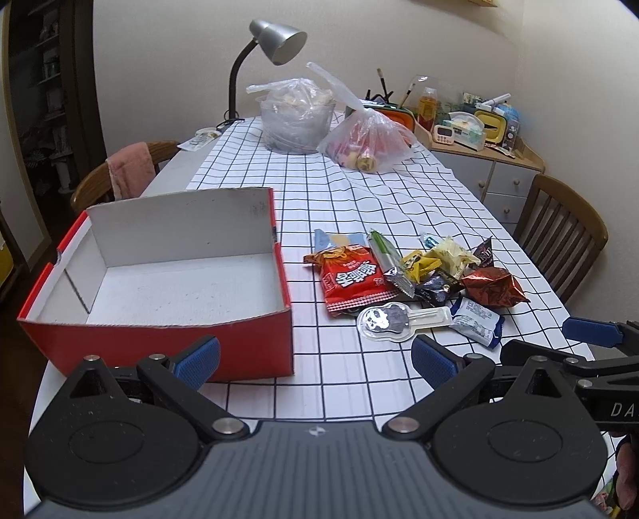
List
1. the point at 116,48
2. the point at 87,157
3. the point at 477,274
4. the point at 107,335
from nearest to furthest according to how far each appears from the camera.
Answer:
the point at 107,335, the point at 477,274, the point at 116,48, the point at 87,157

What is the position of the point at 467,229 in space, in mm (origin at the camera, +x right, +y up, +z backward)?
(298, 71, -533)

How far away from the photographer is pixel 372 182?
0.659 m

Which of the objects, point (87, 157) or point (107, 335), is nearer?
point (107, 335)

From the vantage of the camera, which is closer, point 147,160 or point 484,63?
point 147,160

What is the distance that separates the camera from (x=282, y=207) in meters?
0.554

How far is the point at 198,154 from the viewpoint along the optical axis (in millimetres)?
766

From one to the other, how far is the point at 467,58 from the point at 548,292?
1101mm

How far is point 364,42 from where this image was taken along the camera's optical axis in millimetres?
898

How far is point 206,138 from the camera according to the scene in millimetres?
866

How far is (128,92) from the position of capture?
2.897 feet

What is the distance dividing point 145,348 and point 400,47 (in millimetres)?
1253

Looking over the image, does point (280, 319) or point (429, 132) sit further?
point (429, 132)

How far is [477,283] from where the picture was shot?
1.160ft

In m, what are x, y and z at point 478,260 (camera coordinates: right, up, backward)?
(0.250, 0.009, -0.413)

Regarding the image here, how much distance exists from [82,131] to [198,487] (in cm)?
293.6

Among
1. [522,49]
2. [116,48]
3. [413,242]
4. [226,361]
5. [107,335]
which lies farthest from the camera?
[522,49]

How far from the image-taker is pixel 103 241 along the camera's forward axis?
36.4 cm

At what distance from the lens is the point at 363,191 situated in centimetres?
60.1

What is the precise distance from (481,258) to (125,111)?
1.330 m

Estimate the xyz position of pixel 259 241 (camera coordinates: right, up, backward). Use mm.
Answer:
(-82, 35, -425)

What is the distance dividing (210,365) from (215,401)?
17.7 centimetres
